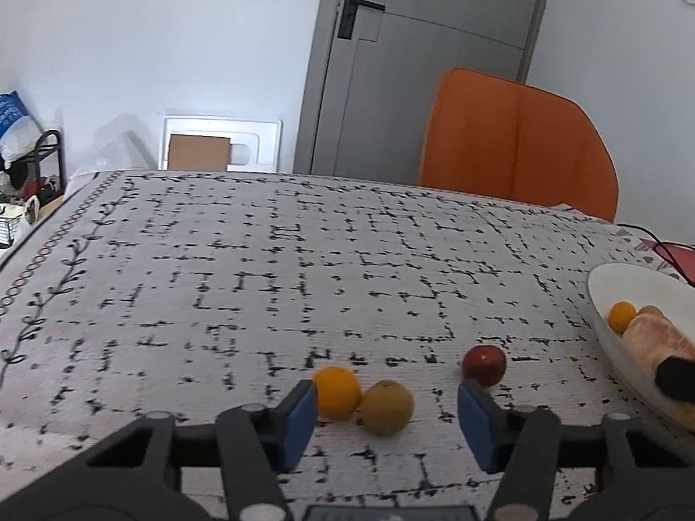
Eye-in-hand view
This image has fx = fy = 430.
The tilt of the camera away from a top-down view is 61 degrees.
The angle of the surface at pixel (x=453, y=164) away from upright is 22 degrees.
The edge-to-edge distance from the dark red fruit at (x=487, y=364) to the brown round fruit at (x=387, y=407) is 5 cm.
